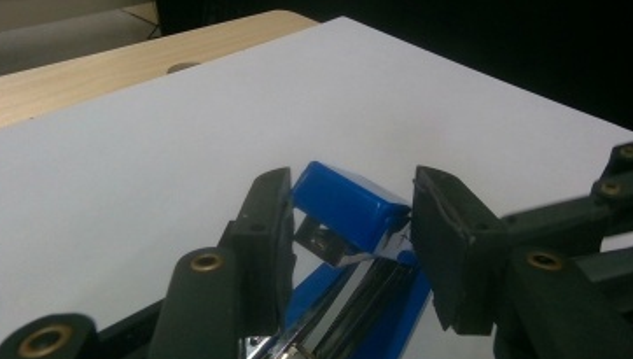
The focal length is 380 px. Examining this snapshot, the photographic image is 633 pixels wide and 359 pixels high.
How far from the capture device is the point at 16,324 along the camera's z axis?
0.500 ft

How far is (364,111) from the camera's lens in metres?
0.333

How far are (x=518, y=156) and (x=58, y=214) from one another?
0.336m

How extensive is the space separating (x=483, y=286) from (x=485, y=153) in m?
0.272

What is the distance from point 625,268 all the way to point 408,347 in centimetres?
11.3

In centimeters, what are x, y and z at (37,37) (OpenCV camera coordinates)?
(-90.7, -46.1, 121.9)

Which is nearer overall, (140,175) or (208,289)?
(208,289)

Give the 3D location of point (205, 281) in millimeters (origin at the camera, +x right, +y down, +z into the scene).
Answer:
(-19, 17, 65)

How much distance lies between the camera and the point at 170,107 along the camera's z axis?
0.927ft

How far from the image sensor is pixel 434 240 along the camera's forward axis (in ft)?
0.283

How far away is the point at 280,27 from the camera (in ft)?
1.616

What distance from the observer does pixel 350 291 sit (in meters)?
0.158

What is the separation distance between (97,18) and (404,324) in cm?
164.7

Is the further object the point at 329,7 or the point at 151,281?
the point at 329,7

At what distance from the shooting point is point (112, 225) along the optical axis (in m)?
0.196

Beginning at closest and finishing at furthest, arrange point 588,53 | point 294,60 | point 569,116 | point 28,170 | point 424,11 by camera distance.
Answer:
point 28,170
point 294,60
point 569,116
point 588,53
point 424,11

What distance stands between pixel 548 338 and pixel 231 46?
431 millimetres

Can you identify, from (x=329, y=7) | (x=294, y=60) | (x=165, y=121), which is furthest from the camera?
(x=329, y=7)

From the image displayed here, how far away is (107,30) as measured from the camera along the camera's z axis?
1.366 m

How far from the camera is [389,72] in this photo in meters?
0.403

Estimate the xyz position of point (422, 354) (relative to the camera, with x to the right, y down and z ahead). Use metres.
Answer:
(0.049, 0.081, 0.176)

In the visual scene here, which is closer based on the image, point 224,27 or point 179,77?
point 179,77
